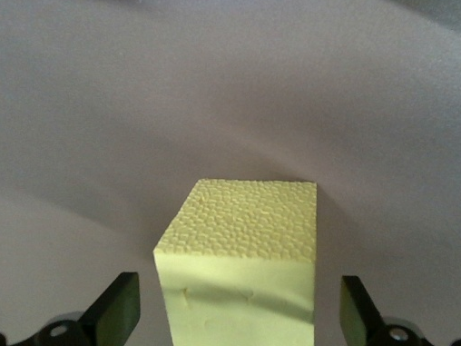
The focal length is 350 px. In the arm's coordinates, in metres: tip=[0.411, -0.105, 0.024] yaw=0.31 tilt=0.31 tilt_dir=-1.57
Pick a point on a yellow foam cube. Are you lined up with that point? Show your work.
Yellow foam cube: pixel (236, 252)
Where the gripper would land: (240, 294)
Error right in the picture ~ 0.004 m
Error up in the picture ~ 0.041 m
Picture right, in the arm's axes = (cos(yaw), sin(yaw)) = (cos(0.31), sin(0.31)) = (0.952, 0.305)
Picture up, in the arm's axes = (-sin(yaw), cos(yaw)) = (-0.305, 0.952)
Move = error right * picture right + error up * picture up = 0.004 * (0.952, 0.305) + 0.041 * (-0.305, 0.952) = (-0.009, 0.040) m
New position = tip + move = (0.411, -0.105) + (-0.009, 0.040) = (0.402, -0.065) m
Length of the move = sqrt((-0.009)**2 + 0.040**2) = 0.041 m
Lined up (within 0.02 m)? 0.041 >= 0.02, so no
